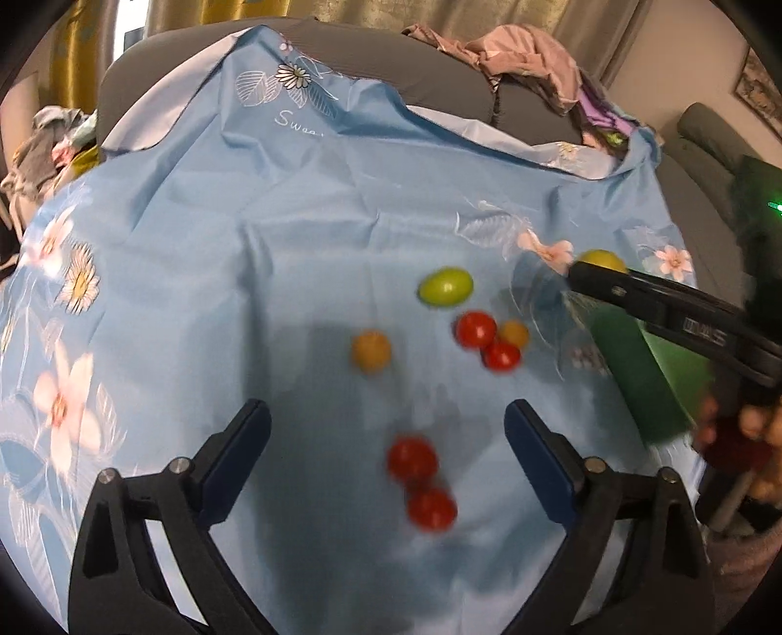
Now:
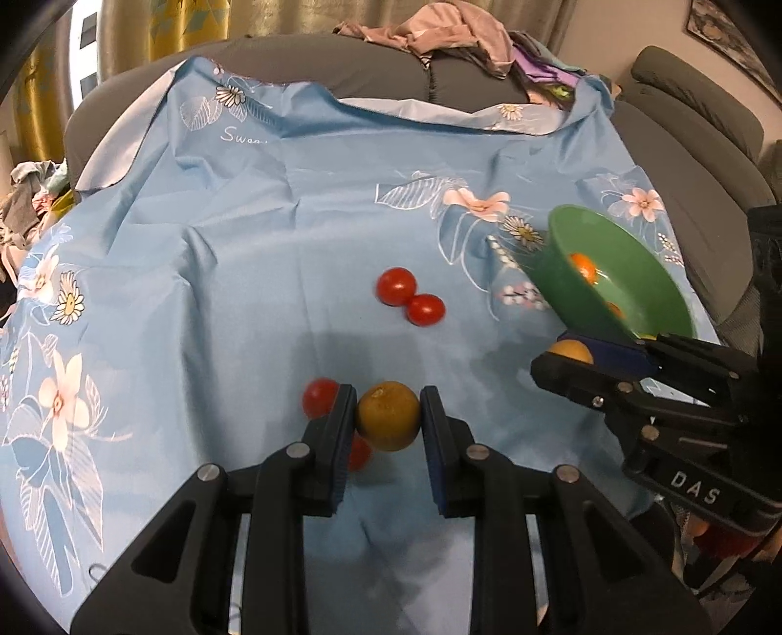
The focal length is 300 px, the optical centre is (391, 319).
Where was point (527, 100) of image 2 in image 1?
[581, 141]
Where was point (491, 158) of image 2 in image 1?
[547, 197]
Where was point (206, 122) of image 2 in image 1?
[262, 101]
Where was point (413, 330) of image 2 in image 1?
[491, 380]
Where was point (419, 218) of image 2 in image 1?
[493, 258]
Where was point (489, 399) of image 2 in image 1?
hidden
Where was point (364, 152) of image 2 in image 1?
[429, 168]
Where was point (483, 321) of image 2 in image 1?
[552, 380]
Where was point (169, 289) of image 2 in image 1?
[219, 297]
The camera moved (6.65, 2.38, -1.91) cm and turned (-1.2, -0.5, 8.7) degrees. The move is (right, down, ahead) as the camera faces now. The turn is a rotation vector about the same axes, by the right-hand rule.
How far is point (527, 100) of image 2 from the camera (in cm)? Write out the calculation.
In image 1: (581, 141)
Lens distortion: too large to triangulate
Depth ≈ 55.0 cm
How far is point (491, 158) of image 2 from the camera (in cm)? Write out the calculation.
In image 1: (547, 197)
Lens distortion: too large to triangulate
Depth ≈ 46.7 cm
